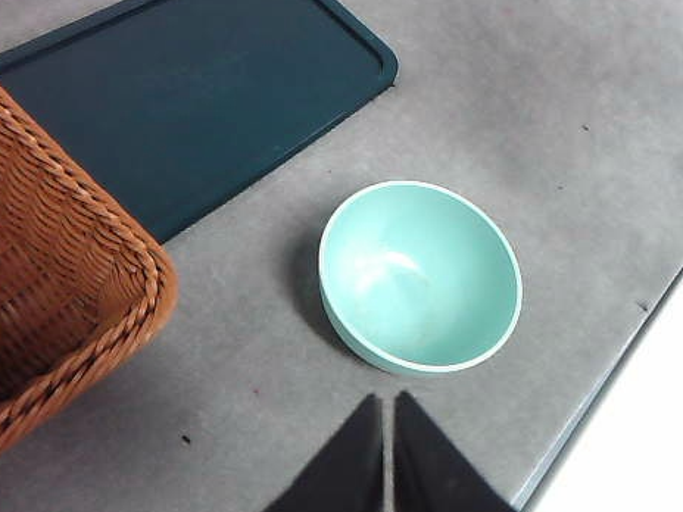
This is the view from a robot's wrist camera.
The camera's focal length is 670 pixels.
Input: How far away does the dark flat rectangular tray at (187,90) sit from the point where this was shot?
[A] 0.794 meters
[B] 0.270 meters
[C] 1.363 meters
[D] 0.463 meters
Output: [D]
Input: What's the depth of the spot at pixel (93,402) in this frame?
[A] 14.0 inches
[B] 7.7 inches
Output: [A]
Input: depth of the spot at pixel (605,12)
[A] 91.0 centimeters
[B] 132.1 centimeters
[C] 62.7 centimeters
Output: [C]
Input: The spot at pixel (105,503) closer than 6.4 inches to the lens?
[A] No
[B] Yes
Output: [A]
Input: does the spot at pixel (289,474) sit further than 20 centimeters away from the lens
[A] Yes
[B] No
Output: [A]
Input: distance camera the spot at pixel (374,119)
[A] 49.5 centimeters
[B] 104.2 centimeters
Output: [A]
